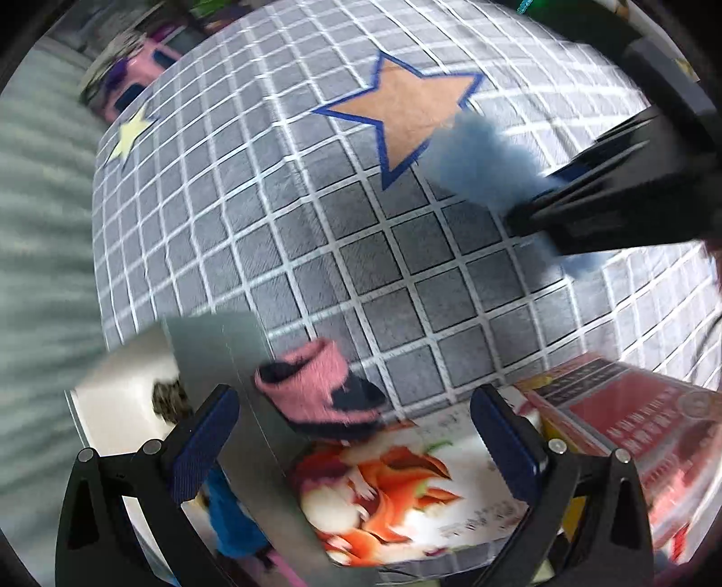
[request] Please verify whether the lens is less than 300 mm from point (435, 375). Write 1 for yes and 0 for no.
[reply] 1
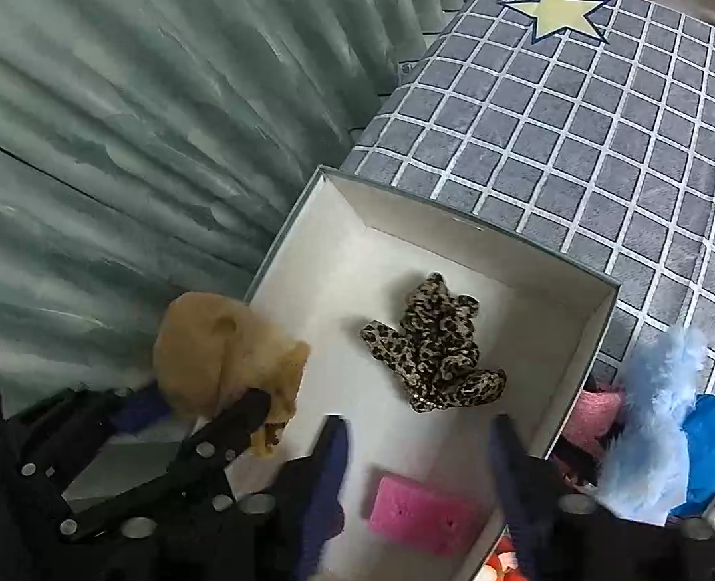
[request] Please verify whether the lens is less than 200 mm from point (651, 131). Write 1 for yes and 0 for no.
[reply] 0
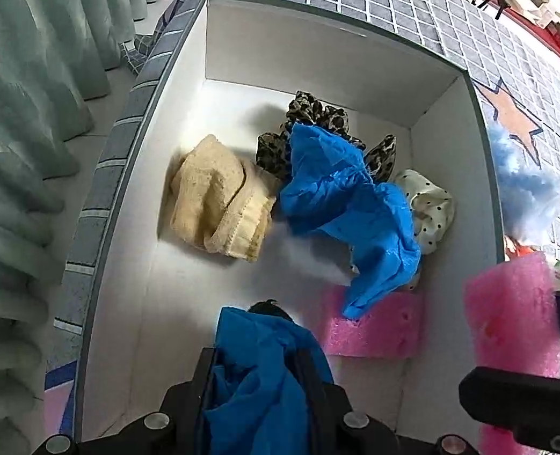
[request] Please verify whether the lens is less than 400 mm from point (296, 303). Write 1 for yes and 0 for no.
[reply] 1
